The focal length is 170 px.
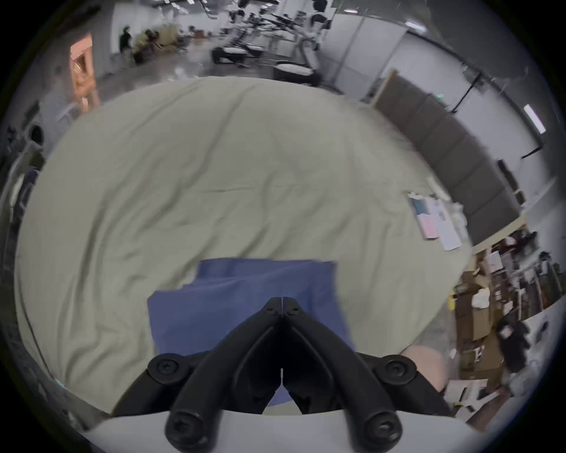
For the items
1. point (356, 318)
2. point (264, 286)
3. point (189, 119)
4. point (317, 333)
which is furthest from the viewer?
point (189, 119)

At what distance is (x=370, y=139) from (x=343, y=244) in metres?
0.548

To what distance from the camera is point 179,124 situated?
365 mm

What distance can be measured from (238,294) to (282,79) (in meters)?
2.675

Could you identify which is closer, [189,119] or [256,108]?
[189,119]

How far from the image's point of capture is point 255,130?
1.326ft

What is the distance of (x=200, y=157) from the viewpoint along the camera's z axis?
12.39 inches

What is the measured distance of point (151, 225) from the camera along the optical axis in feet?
0.730

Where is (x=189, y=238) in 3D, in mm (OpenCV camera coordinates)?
(-144, 17, 230)

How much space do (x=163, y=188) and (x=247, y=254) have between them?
0.209m

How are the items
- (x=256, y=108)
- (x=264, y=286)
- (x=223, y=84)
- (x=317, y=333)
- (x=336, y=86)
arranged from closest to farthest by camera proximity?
1. (x=317, y=333)
2. (x=264, y=286)
3. (x=256, y=108)
4. (x=223, y=84)
5. (x=336, y=86)

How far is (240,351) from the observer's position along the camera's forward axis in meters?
0.061

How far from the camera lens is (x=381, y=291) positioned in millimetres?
255

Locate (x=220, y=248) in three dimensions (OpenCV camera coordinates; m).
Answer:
(-0.093, 0.032, 0.235)

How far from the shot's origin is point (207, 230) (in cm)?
24.4

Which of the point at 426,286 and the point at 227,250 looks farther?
the point at 426,286

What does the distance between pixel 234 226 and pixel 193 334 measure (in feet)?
0.548

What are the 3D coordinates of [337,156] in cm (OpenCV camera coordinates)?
(15.1, -19.6, 42.5)

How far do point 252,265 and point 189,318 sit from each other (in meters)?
0.113

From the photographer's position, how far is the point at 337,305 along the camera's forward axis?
8.87 inches

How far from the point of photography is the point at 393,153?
572 millimetres

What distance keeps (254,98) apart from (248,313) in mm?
716
